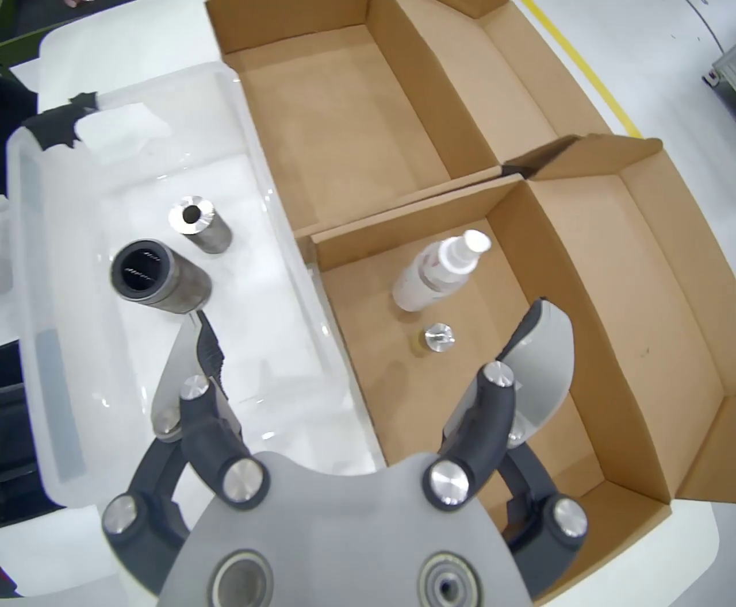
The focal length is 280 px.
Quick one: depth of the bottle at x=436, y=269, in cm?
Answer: That's 18.4 centimeters.
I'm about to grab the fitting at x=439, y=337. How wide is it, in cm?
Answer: Around 2.8 centimeters across.
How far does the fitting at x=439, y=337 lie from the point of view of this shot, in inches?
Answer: The camera is 10.2 inches from the fitting at x=439, y=337.
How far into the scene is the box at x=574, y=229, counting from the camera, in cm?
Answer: Roughly 25.5 centimeters from the viewpoint.
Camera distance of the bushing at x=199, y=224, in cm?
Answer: About 23.9 centimeters.
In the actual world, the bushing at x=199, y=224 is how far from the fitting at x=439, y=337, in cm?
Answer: ~24.0 centimeters
